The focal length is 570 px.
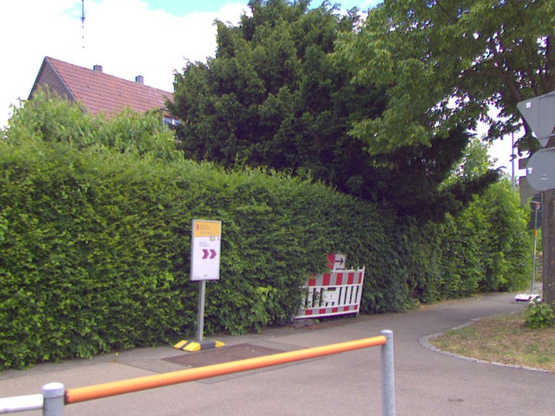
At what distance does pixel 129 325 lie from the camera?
770 cm

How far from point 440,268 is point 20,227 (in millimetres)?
12175

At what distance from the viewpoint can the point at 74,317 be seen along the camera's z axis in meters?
7.12

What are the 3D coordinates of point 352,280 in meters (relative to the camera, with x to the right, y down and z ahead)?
(1.57, 1.46, 11.98)

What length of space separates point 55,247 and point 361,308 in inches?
291

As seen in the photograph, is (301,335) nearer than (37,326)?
No

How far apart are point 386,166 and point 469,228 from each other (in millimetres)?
5396

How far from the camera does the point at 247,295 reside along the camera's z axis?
9482mm

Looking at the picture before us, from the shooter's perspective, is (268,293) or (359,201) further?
(359,201)

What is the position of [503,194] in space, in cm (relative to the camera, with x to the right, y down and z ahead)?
(707, -37, 1838)

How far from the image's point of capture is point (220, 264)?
8.44 m

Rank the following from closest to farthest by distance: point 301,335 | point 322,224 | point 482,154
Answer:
1. point 301,335
2. point 322,224
3. point 482,154

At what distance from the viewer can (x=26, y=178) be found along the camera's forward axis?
6590 mm

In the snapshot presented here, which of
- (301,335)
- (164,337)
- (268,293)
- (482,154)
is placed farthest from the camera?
(482,154)

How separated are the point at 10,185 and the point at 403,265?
9874 millimetres

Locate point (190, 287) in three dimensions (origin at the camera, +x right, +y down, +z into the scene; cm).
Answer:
(-133, 117, 868)

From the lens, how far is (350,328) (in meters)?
10.3

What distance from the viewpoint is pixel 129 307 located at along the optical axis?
7.72 metres

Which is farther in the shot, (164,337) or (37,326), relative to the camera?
(164,337)

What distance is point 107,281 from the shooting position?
7329 mm

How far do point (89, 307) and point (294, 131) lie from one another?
6867 mm

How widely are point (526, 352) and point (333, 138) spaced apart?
6010mm

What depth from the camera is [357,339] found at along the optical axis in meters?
8.98
